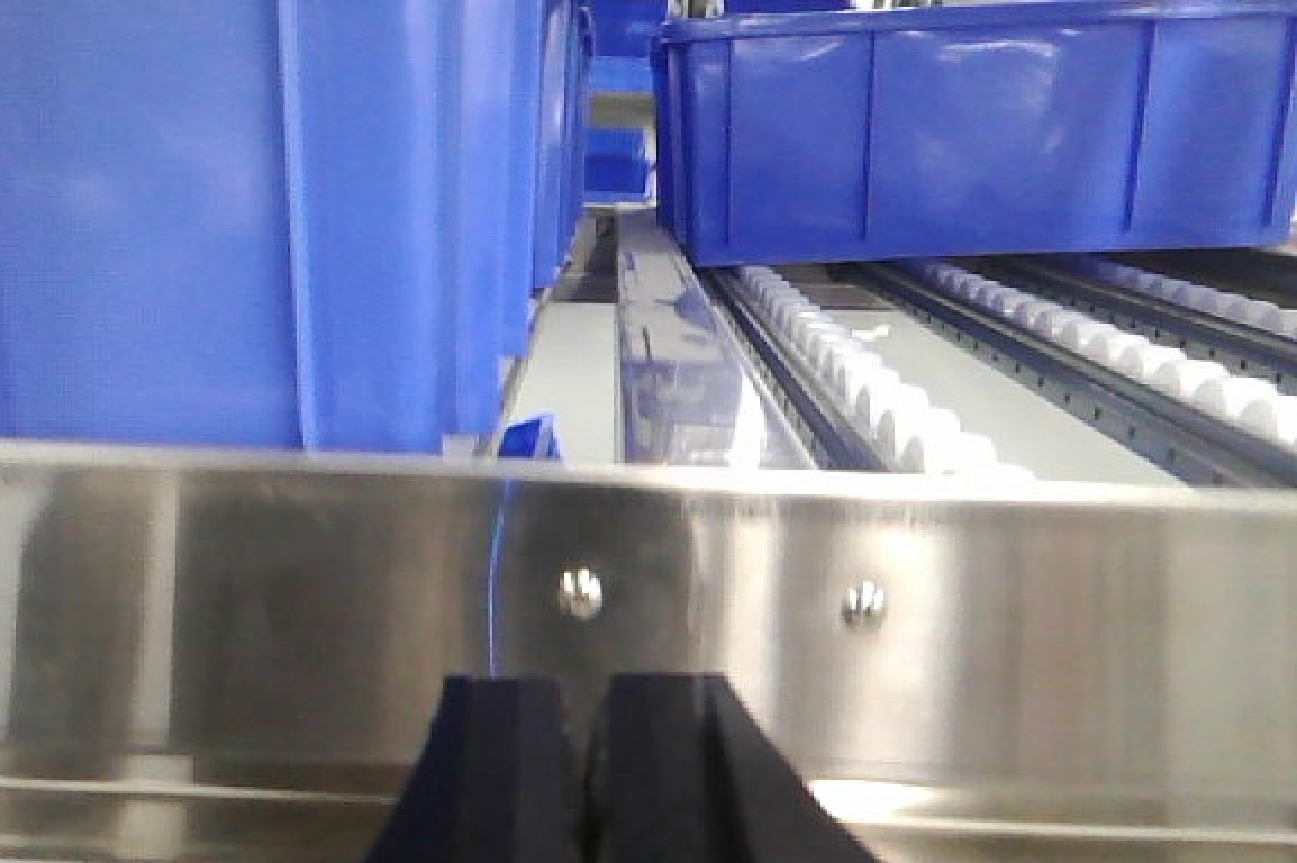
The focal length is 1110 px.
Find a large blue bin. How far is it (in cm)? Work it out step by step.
Pixel: (1035, 126)
Edge pixels: (975, 8), (984, 253)
Apparent size = √((984 − 975)² + (253 − 8)²) = 245 px
Actual size ≈ 17.0 cm
Depth = focal length × actual size ÷ apparent size = 1110 × 17.0 ÷ 245 = 77.0 cm
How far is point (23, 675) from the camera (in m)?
0.236
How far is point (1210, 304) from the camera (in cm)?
70.1
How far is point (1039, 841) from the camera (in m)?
0.240
